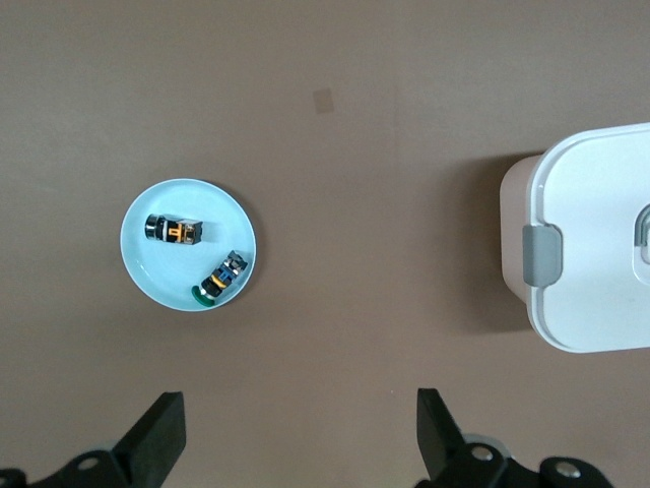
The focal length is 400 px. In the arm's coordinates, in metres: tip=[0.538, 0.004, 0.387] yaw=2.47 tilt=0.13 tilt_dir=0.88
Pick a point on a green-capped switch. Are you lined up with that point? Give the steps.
Green-capped switch: at (218, 283)
Spot straight below the gripper: (321, 232)
Offset right in the picture ≈ -0.138 m
Offset up in the picture ≈ -0.060 m
Picture right, in the arm's axes = (cos(yaw), sin(yaw)) = (cos(2.47), sin(2.47)) = (-0.783, 0.622)
Picture up, in the arm's axes = (-sin(yaw), cos(yaw)) = (-0.622, -0.783)
Move = offset right · picture right + offset up · picture up = -0.138 · (-0.783, 0.622) + (-0.060) · (-0.622, -0.783) = (0.145, -0.039) m
Target = tip + move = (0.538, 0.004) + (0.145, -0.039) = (0.683, -0.035) m
Length of the move = √(0.145² + (-0.039)²) = 0.150 m
Lined up (within 0.02 m)? 0.150 ≥ 0.02, so no
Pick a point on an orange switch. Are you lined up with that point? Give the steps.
Orange switch: at (176, 231)
Spot straight below the gripper: (321, 232)
Offset right in the picture ≈ -0.190 m
Offset up in the picture ≈ 0.011 m
Picture right, in the arm's axes = (cos(yaw), sin(yaw)) = (cos(2.47), sin(2.47)) = (-0.783, 0.622)
Picture up, in the arm's axes = (-sin(yaw), cos(yaw)) = (-0.622, -0.783)
Move = offset right · picture right + offset up · picture up = -0.190 · (-0.783, 0.622) + 0.011 · (-0.622, -0.783) = (0.142, -0.127) m
Target = tip + move = (0.538, 0.004) + (0.142, -0.127) = (0.680, -0.123) m
Length of the move = √(0.142² + (-0.127)²) = 0.191 m
Lined up (within 0.02 m)? 0.191 ≥ 0.02, so no
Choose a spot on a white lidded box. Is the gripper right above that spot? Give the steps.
White lidded box: at (589, 239)
Spot straight below the gripper: (321, 232)
Offset right in the picture ≈ 0.278 m
Offset up in the picture ≈ 0.015 m
Picture right, in the arm's axes = (cos(yaw), sin(yaw)) = (cos(2.47), sin(2.47)) = (-0.783, 0.622)
Picture up, in the arm's axes = (-sin(yaw), cos(yaw)) = (-0.622, -0.783)
Move = offset right · picture right + offset up · picture up = 0.278 · (-0.783, 0.622) + 0.015 · (-0.622, -0.783) = (-0.227, 0.161) m
Target = tip + move = (0.538, 0.004) + (-0.227, 0.161) = (0.311, 0.165) m
Length of the move = √((-0.227)² + 0.161²) = 0.278 m
Lined up (within 0.02 m)? 0.278 ≥ 0.02, so no
